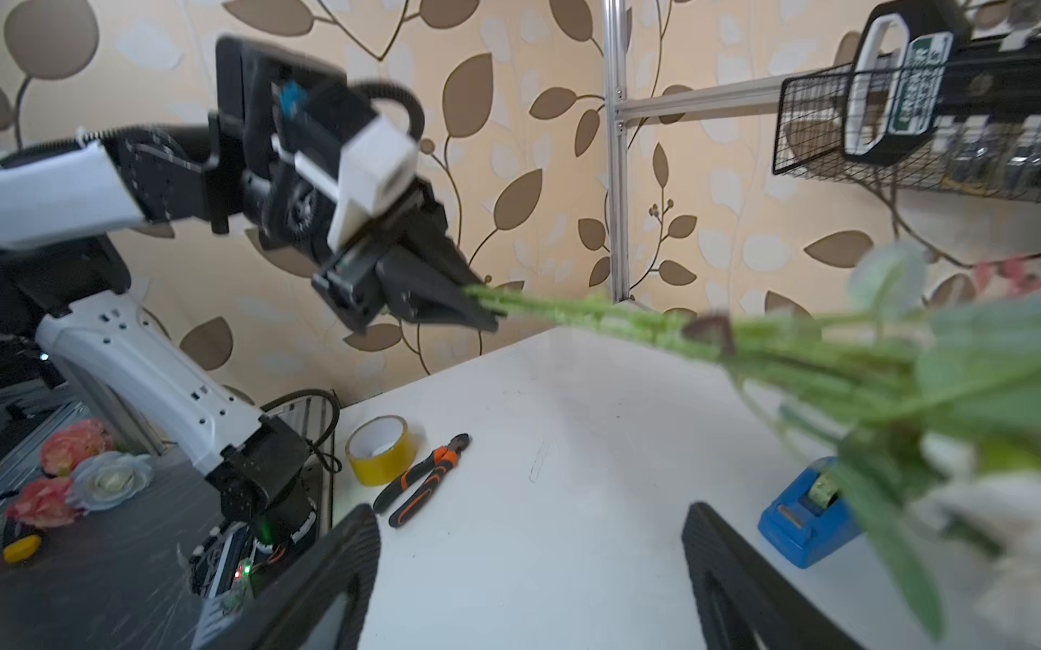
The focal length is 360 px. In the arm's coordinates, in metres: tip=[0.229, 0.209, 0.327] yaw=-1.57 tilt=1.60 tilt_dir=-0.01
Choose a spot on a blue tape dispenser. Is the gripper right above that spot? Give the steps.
Blue tape dispenser: at (808, 524)
Spot straight below the gripper: below the picture
Offset right in the picture ≈ 0.240 m
Offset up in the picture ≈ 0.186 m
Picture right, in the arm's axes = (cos(yaw), sin(yaw)) = (cos(-1.57), sin(-1.57)) = (0.001, -1.000)
Picture up, in the arm's axes = (-sin(yaw), cos(yaw)) = (1.000, 0.001)
Move = offset right · picture right + offset up · picture up = 0.240 · (0.001, -1.000) + 0.186 · (1.000, 0.001) = (0.186, -0.240) m
Goal = tip + move = (0.229, 0.209) + (0.186, -0.240) = (0.415, -0.031) m
Distance to move = √(0.186² + (-0.240)²) = 0.304 m
Lined up (within 0.02 m)? 0.304 ≥ 0.02, so no
